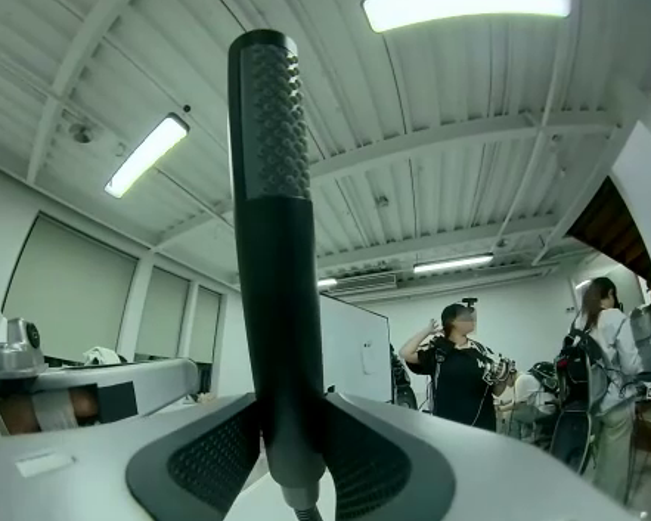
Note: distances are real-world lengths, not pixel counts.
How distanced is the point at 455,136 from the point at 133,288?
3971 mm

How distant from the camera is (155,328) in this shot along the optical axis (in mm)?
2691

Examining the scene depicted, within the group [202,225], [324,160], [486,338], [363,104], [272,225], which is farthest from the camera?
[486,338]

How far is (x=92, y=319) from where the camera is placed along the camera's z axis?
189.4 cm

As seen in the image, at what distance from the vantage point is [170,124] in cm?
112.7

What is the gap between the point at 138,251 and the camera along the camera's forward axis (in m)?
2.59

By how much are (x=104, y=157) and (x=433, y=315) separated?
511.1 cm

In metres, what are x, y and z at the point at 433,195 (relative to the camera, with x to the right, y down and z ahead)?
(1.179, -0.720, 2.363)

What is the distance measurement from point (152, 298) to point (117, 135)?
238.1cm

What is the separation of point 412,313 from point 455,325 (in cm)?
282.1

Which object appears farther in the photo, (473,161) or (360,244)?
(360,244)

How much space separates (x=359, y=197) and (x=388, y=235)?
2.946 ft

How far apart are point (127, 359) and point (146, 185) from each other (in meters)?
2.27

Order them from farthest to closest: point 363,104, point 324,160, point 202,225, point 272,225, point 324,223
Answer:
point 324,223 > point 202,225 > point 324,160 > point 363,104 > point 272,225

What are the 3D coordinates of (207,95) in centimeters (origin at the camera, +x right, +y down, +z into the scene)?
(-79.0, -120.8, 129.2)

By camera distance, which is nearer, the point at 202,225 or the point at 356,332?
the point at 356,332

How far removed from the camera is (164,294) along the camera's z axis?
9.690 ft

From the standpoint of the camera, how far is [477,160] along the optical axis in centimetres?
188.8

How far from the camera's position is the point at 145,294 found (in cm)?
257.2

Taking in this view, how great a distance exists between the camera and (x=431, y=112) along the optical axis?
152.4cm

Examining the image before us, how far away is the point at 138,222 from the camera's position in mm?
2407

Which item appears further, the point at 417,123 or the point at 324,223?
the point at 324,223

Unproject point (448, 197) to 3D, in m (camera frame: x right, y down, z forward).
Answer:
(1.361, -0.718, 2.367)
